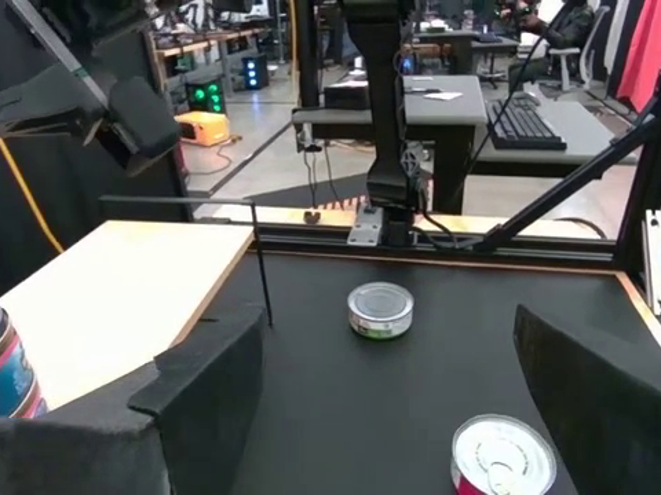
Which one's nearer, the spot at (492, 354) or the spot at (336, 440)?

That would be the spot at (336, 440).

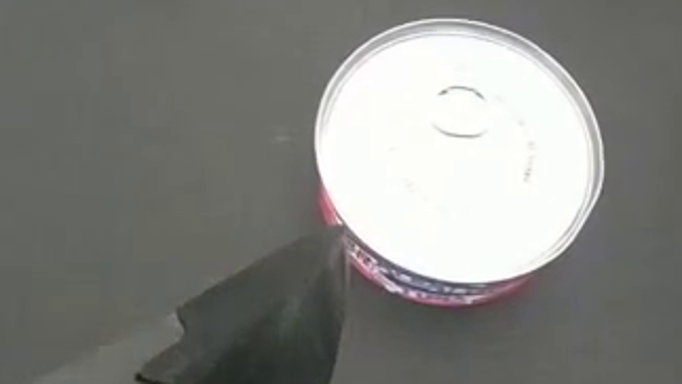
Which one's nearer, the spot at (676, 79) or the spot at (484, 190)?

That would be the spot at (484, 190).

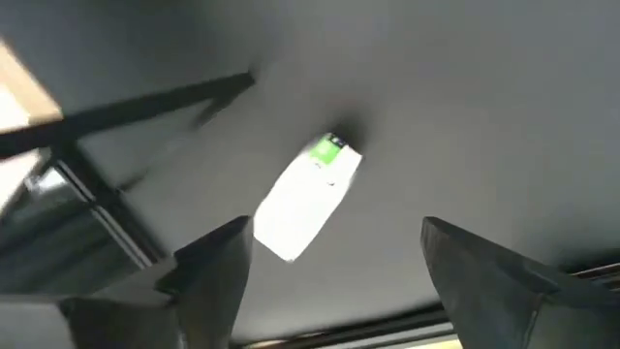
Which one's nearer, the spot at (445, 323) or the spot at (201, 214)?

That would be the spot at (445, 323).

